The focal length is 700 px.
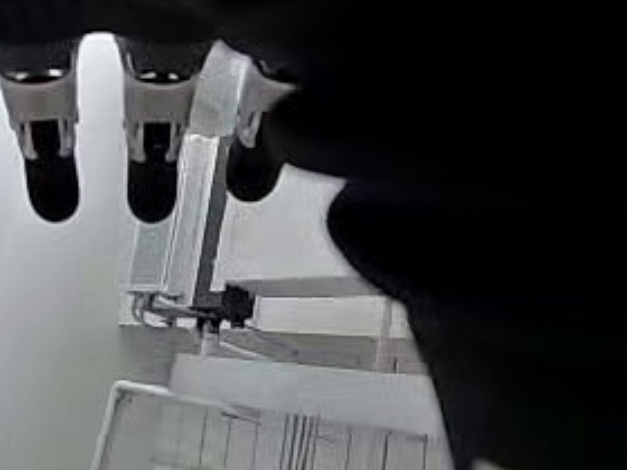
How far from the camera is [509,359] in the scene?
0.067 m

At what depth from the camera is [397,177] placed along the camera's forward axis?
0.231 feet

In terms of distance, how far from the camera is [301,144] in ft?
0.273

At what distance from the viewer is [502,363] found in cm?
6.8

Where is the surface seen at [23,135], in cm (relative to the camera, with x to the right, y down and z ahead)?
(-7.3, -2.6, 16.8)

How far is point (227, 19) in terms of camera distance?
0.259ft

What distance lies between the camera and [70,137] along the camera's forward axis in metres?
0.181

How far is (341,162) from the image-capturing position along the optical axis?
76 mm

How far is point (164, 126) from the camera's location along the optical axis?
0.163m

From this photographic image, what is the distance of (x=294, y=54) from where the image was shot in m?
0.073

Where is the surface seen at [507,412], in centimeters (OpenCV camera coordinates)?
(1.7, 1.7, 7.0)

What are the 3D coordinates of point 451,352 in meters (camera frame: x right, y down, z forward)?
(0.013, 0.012, 0.072)
